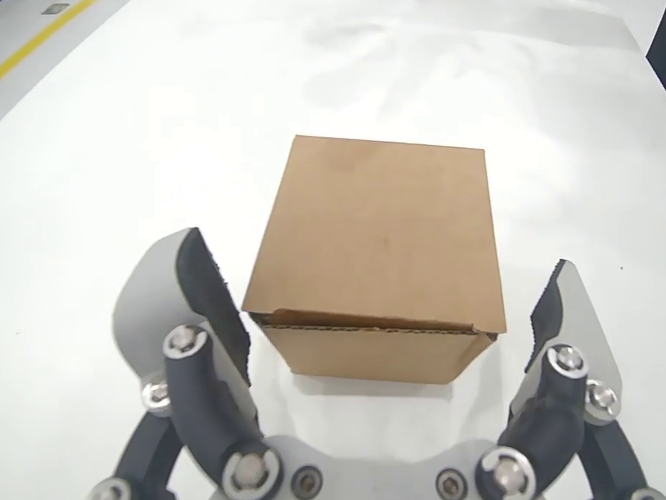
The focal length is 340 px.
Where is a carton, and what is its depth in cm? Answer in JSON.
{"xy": [375, 265], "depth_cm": 11.5}
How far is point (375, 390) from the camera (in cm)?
17.1
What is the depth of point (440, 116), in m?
0.287
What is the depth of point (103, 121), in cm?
26.9
